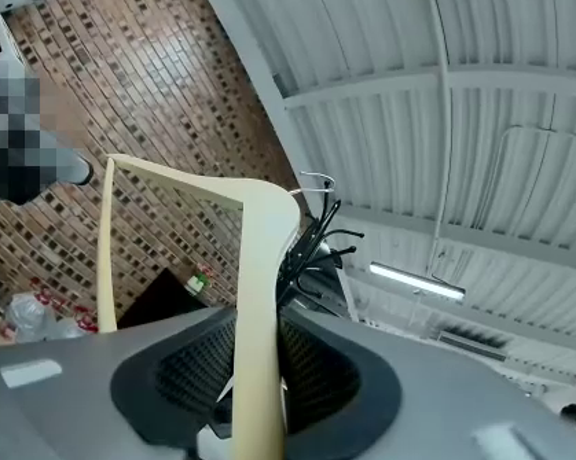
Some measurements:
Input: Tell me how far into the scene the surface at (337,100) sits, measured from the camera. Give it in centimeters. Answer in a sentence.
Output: From the viewpoint of this photo, the surface at (337,100) is 155.0 cm away.
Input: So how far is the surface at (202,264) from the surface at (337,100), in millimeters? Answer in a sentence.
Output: The distance separating the surface at (202,264) and the surface at (337,100) is roughly 1713 mm.
